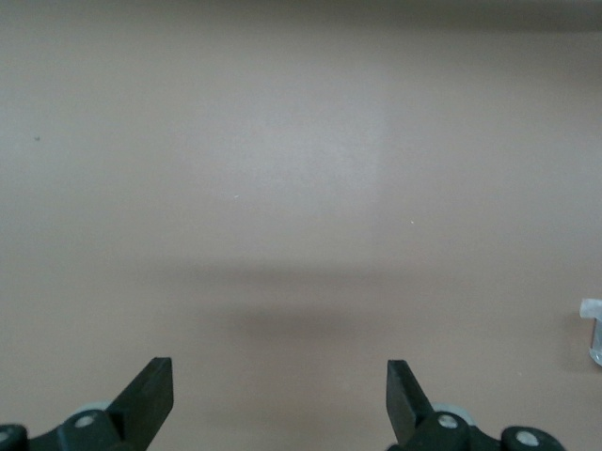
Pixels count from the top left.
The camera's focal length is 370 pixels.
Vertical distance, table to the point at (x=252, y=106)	0 mm
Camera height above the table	560 mm
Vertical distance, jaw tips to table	403 mm
